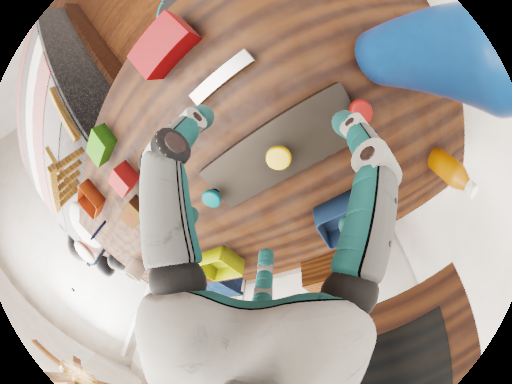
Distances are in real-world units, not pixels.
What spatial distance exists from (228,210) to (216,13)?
1.162ft

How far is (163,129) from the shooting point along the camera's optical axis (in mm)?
56

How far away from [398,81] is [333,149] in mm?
137

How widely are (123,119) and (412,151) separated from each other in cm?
56.4

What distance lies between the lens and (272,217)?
1.107ft

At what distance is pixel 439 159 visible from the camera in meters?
0.178

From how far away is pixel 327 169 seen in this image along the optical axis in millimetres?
264

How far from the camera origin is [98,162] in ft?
0.829

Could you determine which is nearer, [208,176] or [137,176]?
[208,176]

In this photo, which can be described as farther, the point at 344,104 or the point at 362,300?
the point at 344,104

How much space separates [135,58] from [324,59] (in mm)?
265

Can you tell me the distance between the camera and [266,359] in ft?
0.069

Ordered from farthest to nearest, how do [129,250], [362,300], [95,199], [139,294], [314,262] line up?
1. [139,294]
2. [314,262]
3. [129,250]
4. [95,199]
5. [362,300]

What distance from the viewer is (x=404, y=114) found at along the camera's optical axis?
0.182 m

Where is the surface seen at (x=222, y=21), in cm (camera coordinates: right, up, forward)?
(-4.7, 23.7, 14.3)

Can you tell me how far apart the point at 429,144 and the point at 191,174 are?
0.482m

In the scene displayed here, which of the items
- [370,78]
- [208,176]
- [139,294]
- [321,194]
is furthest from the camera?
[139,294]

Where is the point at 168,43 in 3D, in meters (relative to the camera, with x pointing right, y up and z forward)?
(-0.110, 0.187, 0.131)

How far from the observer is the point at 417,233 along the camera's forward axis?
809mm

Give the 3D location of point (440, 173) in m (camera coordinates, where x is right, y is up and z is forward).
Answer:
(0.355, 0.036, 0.179)

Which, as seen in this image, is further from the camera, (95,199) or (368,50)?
(95,199)

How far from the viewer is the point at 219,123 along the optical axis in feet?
0.781

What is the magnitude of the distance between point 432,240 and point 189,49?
1.350 m
